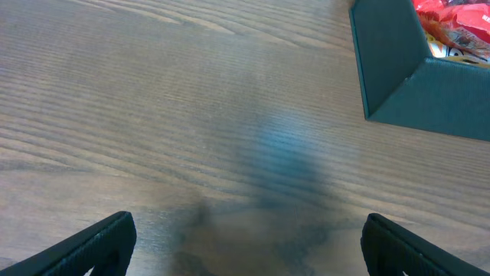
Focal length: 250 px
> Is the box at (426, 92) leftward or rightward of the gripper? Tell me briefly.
The lateral correction needed for the box at (426, 92) is to the right.
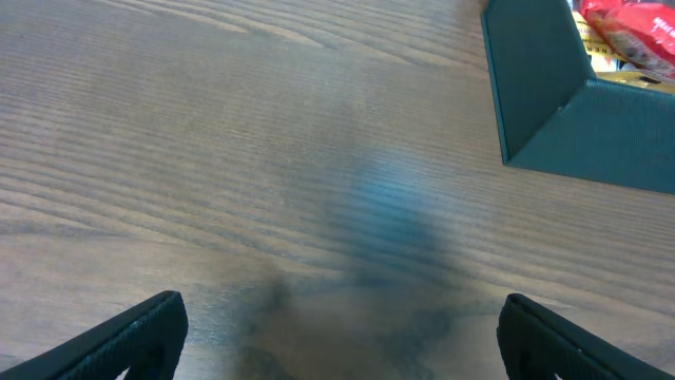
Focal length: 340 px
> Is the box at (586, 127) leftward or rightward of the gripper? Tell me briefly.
The lateral correction needed for the box at (586, 127) is to the right.
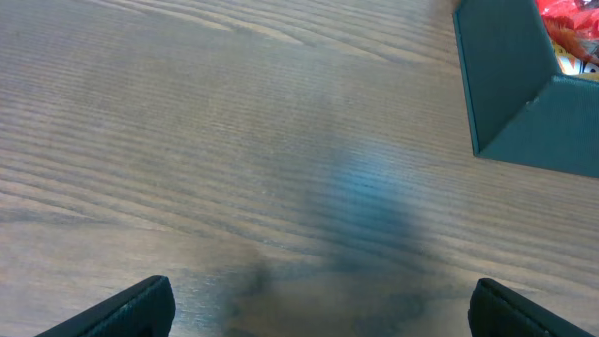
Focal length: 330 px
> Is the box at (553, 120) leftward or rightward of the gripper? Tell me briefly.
The lateral correction needed for the box at (553, 120) is to the right.
